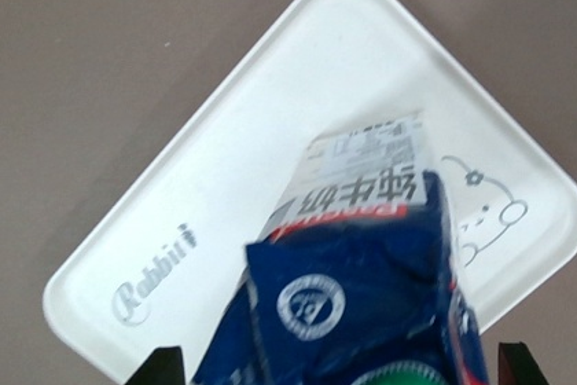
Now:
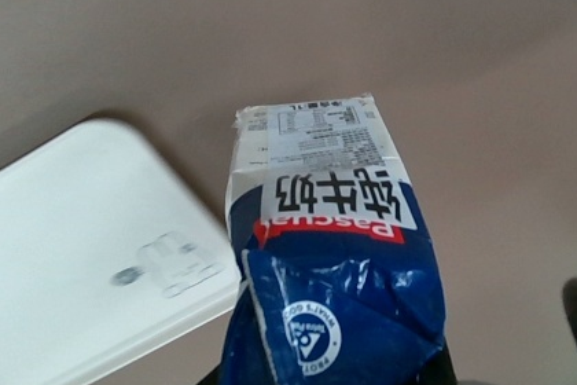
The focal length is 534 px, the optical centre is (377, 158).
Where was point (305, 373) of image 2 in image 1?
moved
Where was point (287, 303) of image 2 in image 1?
moved
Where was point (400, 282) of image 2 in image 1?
moved
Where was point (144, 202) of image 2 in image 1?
[405, 107]
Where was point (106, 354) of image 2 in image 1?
hidden
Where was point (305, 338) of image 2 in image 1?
moved
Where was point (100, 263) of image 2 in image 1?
hidden
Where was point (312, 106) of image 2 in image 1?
moved
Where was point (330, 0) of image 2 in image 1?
out of view
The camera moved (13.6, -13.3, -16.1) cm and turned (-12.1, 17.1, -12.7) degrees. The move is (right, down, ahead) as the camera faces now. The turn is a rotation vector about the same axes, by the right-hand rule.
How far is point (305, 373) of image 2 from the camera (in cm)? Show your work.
Match in image 1: it moved, so can't triangulate
Depth ≈ 12.1 cm
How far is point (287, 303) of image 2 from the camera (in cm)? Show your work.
Match in image 1: it moved, so can't triangulate
Depth ≈ 12.3 cm
